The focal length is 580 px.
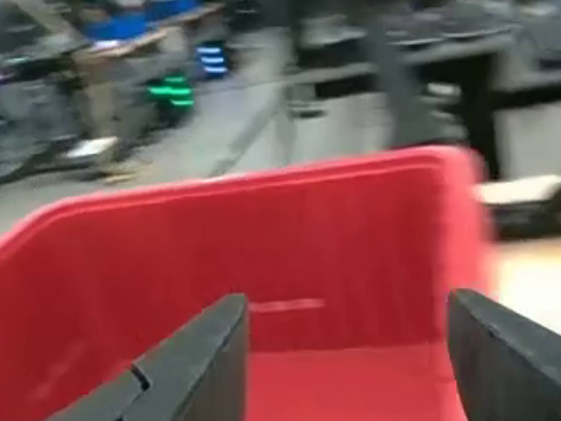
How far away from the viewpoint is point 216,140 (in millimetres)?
4317

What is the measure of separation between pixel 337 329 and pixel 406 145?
247mm

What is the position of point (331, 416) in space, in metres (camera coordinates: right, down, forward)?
(0.047, 0.189, 0.523)

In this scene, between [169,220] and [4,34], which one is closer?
[169,220]

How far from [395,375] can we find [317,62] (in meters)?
0.847

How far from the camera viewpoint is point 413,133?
693 millimetres

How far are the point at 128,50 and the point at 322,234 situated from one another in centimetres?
453.5

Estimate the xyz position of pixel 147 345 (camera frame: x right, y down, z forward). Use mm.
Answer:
(-149, 153, 648)

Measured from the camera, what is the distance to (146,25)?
500.5 centimetres

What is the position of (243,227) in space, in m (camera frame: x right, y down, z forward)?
(-0.036, 0.016, 0.560)

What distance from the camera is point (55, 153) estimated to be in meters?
4.446

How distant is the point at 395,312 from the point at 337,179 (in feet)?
0.487

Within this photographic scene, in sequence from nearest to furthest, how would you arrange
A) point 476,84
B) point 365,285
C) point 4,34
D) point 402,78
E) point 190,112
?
point 365,285
point 402,78
point 476,84
point 4,34
point 190,112

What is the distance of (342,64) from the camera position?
1234 mm

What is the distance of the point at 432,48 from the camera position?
1114 mm

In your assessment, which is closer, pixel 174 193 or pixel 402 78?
pixel 174 193

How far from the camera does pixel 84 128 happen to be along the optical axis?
181.02 inches

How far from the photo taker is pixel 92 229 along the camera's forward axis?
1.960ft

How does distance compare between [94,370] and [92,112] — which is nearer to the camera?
[94,370]

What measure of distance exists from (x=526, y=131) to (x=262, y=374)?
2.679 feet

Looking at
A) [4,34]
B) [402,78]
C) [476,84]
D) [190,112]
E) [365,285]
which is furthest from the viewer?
[190,112]

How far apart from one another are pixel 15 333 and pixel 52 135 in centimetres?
435.1

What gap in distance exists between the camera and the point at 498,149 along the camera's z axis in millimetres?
1156
